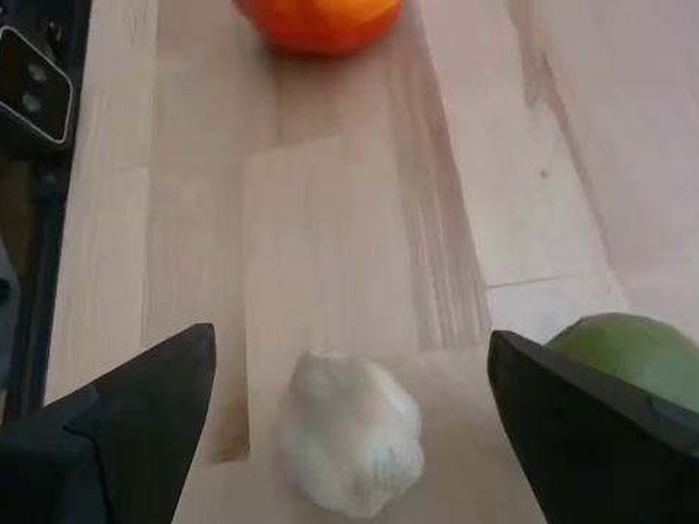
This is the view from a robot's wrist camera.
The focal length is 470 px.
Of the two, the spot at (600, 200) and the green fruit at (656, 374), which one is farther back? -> The spot at (600, 200)
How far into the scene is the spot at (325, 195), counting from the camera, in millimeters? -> Approx. 204 millimeters
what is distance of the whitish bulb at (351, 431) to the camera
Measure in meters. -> Approx. 0.137 meters
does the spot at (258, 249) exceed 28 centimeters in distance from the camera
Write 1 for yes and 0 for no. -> 0
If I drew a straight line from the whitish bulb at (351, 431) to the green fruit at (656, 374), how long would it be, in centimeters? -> Approx. 8.1 centimeters
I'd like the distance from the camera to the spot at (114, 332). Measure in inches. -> Approx. 7.8 inches
